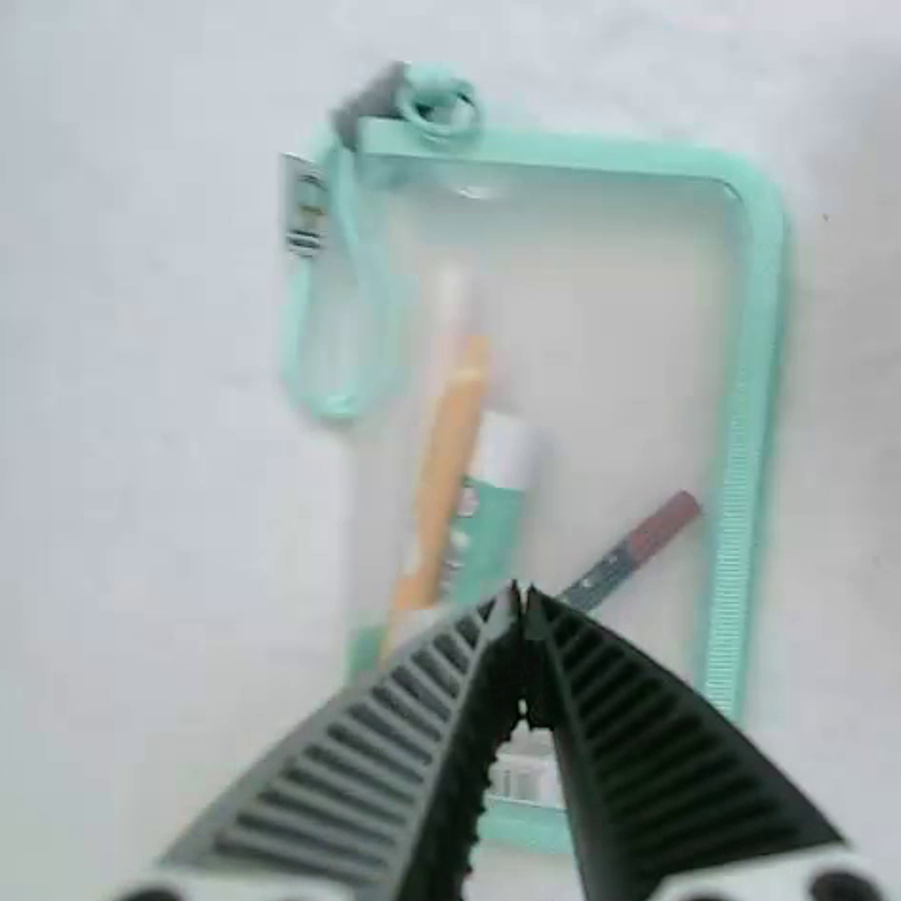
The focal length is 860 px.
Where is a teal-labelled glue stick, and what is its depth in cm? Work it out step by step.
Position in the image: (484, 528)
Endpoints: (460, 505), (518, 517)
Size in pixels = √((518 − 460)² + (517 − 505)²) = 59 px
Actual size ≈ 2.0 cm
Depth = focal length × actual size ÷ size in pixels = 860 × 2.0 ÷ 59 = 29.2 cm
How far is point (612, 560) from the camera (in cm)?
27.9
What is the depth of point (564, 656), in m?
0.116
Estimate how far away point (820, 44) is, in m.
0.262
